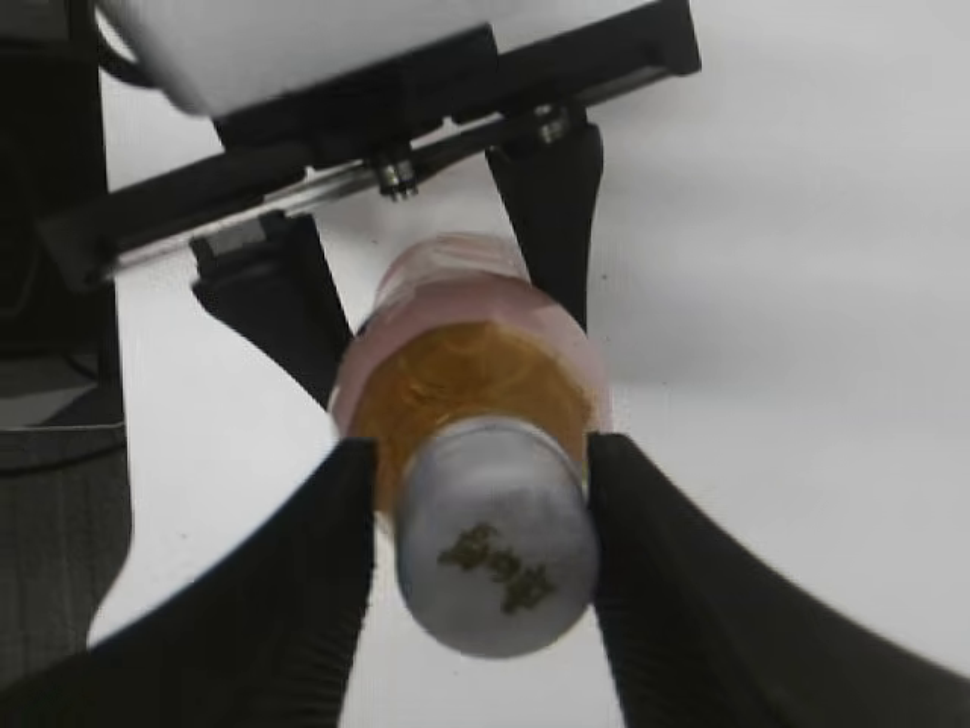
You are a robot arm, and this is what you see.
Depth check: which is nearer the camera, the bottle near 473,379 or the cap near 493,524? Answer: the cap
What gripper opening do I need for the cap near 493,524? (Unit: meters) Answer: 0.026 metres
